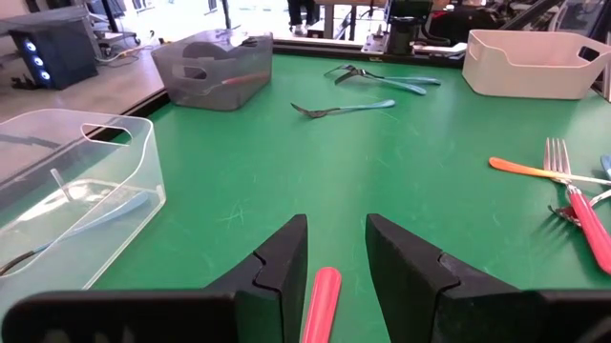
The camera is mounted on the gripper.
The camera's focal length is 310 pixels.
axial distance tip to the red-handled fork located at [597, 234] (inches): 5.2
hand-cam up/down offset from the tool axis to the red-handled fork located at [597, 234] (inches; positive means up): -3.3
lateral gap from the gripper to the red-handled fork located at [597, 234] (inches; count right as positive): 9.3
